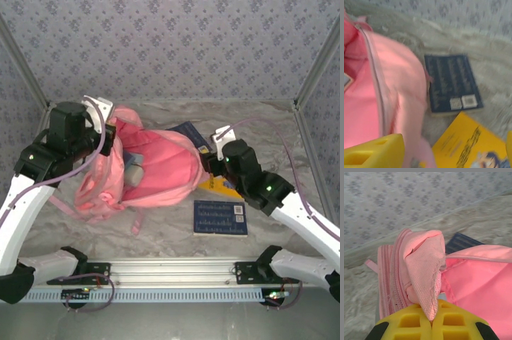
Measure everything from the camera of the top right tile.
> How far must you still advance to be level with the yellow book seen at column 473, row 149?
174 mm
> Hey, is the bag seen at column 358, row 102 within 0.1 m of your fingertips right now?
no
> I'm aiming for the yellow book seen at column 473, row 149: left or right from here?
right
